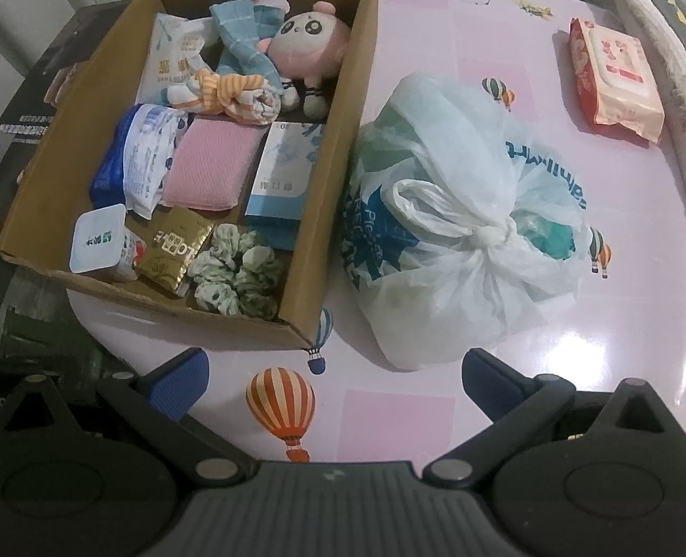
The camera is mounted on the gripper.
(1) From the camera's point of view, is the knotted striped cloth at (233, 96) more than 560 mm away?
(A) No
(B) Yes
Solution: (A) No
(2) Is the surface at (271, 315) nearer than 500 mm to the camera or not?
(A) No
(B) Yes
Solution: (B) Yes
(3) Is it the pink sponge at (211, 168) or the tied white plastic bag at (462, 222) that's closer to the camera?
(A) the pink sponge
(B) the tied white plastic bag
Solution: (B) the tied white plastic bag
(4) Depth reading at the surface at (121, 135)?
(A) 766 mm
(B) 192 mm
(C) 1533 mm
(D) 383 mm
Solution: (D) 383 mm
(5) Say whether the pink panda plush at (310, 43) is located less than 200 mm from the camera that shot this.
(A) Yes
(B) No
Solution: (B) No
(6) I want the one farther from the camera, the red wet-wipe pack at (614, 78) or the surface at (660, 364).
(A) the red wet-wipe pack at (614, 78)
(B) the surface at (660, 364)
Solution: (A) the red wet-wipe pack at (614, 78)
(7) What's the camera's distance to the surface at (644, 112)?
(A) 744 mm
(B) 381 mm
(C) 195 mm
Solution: (B) 381 mm
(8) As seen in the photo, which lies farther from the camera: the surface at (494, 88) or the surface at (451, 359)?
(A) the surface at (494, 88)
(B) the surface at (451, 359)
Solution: (A) the surface at (494, 88)
